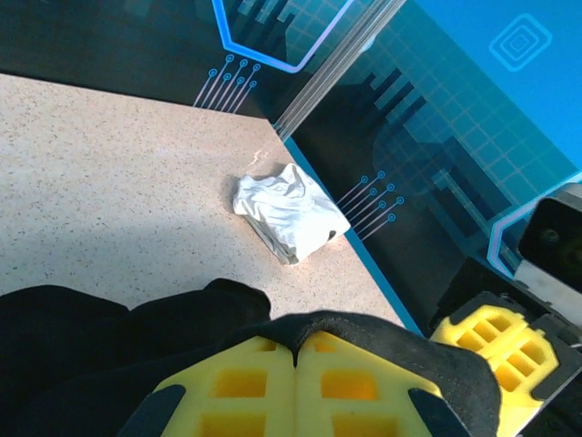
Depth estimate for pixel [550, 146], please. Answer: Approximately 59.9 cm.
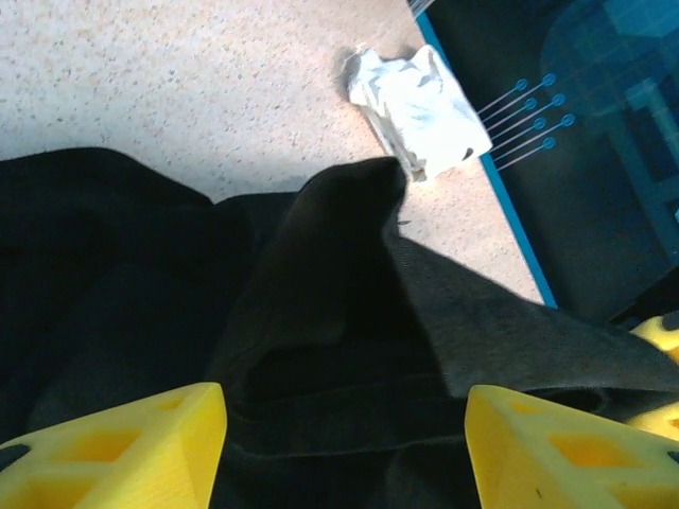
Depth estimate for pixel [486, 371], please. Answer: Approximately 10.7 cm.
